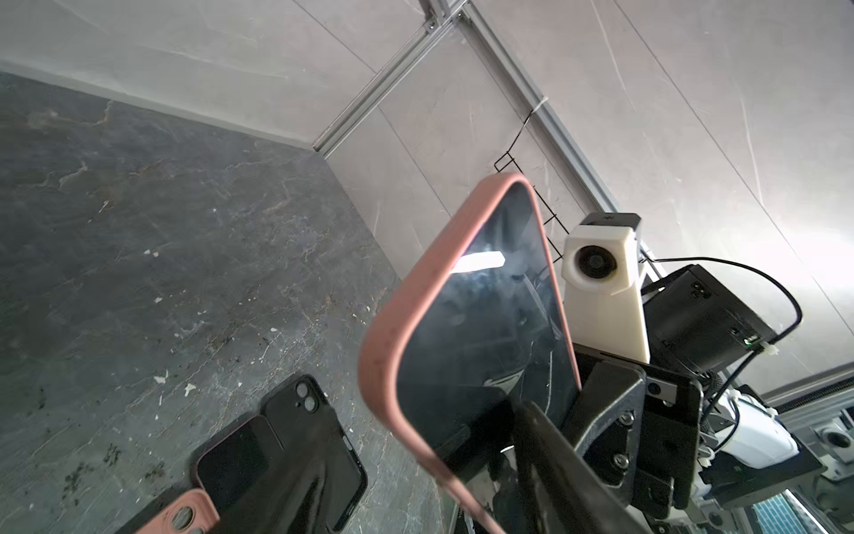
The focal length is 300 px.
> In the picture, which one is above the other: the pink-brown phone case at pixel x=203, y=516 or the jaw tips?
the jaw tips
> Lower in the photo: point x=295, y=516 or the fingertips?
point x=295, y=516
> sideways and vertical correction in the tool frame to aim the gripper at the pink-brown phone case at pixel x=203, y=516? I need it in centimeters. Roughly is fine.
18 left and 19 down
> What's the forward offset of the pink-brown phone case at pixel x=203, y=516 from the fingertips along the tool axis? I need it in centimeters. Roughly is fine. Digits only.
6
